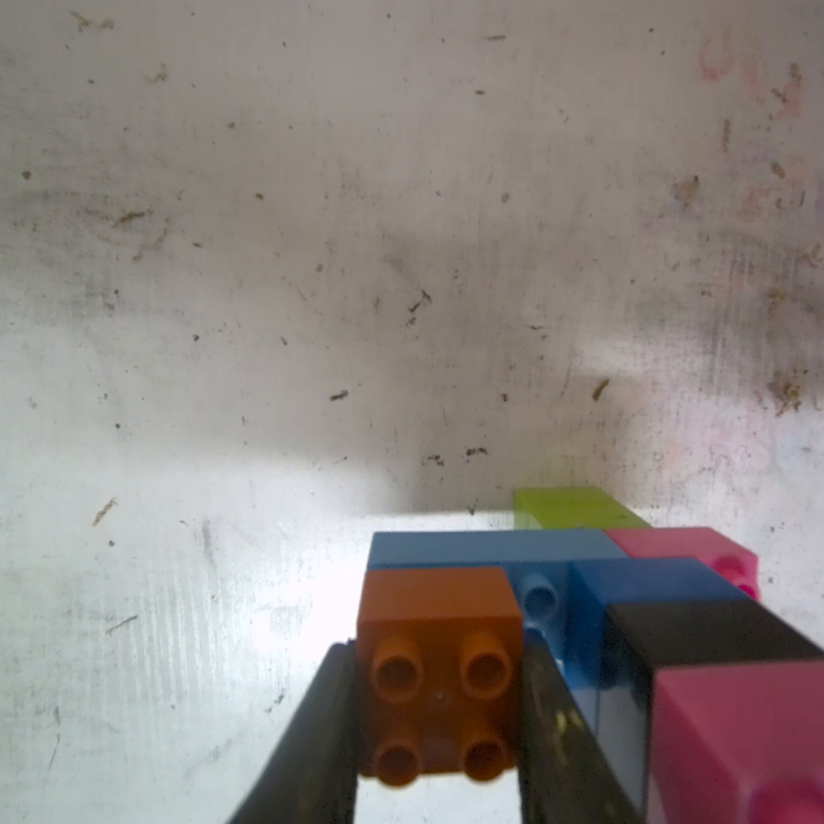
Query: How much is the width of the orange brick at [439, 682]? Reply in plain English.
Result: Something like 27 mm.
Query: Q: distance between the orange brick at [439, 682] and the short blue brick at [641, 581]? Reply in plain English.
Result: roughly 55 mm
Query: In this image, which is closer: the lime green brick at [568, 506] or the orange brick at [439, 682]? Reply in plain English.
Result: Closer: the orange brick
